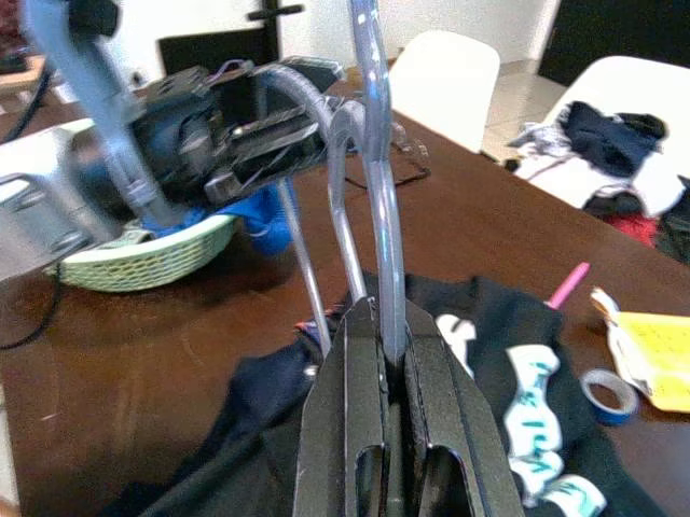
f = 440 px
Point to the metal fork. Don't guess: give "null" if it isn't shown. null
Which of the spot at [42, 177] or the spot at [83, 273] is the shorter distance from the camera? the spot at [42, 177]
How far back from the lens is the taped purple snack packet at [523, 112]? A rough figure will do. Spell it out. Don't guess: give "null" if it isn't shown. null
The spot at [206, 432] — depth? A rough figure will do. Spell it out. thirty-four centimetres
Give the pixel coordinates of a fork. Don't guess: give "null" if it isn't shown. null
Where in the image can you see the pink pen? Don't guess: give "null" if it isn't shown. [567, 283]
